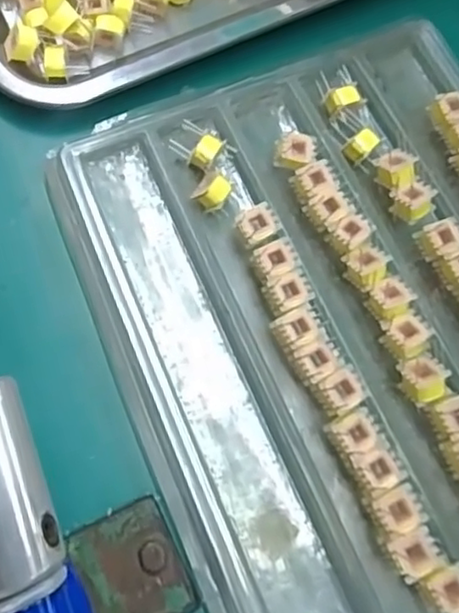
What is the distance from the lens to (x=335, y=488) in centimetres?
28.5

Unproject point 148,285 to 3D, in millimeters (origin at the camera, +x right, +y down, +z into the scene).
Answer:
(-36, -11, 287)

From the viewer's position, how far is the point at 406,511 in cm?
27.2

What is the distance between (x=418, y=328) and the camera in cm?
28.5

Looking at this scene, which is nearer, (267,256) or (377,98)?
(267,256)

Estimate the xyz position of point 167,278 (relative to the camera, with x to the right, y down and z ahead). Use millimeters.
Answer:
(-28, -14, 289)

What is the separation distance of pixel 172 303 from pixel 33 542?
146 mm

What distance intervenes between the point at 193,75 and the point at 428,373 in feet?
0.538

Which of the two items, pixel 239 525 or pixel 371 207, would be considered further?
pixel 371 207

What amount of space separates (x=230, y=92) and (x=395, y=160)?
81 millimetres

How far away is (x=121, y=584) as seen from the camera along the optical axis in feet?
0.882

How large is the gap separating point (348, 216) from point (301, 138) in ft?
0.131

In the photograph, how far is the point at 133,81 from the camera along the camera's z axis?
0.290m

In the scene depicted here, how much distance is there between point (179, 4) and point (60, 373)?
19.6cm

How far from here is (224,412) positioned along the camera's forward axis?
0.931 feet

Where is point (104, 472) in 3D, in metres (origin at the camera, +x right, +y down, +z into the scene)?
(-0.052, 0.064, 0.279)

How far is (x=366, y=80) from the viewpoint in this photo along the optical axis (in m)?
0.316

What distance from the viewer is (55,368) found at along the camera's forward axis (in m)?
0.284

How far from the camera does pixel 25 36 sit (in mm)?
277

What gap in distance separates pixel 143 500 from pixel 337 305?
0.374ft

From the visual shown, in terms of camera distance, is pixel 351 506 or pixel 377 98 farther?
pixel 377 98
